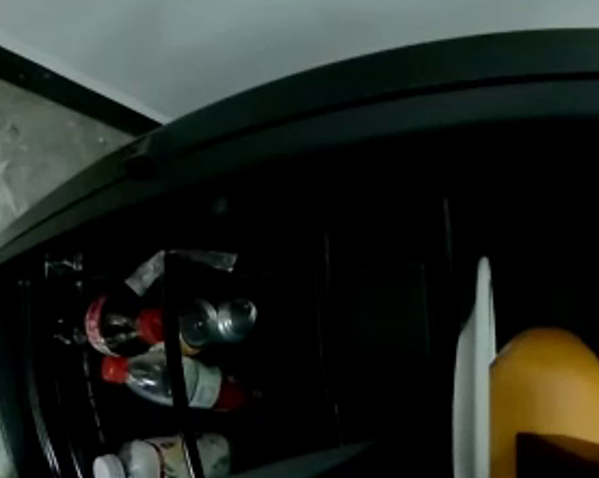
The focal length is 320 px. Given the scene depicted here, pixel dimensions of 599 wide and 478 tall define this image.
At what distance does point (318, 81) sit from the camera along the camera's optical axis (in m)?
0.11

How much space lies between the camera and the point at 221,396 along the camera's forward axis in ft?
1.43

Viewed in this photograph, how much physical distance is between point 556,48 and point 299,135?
8.7 cm

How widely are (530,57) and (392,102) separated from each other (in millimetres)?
44

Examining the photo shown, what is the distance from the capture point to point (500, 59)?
0.08 metres

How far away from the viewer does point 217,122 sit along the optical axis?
139 mm

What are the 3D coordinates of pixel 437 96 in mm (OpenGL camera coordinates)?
(38, 45, -90)

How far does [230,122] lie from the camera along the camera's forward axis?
0.14 meters

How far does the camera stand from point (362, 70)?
0.10 m

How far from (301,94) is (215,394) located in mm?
415

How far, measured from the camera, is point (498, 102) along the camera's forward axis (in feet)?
0.26

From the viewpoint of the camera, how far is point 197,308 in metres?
0.38

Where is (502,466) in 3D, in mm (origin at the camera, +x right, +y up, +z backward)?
(56, -71, -71)

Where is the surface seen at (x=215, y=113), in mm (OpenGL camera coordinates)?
(-36, 50, -141)

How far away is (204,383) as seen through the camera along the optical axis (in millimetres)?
420
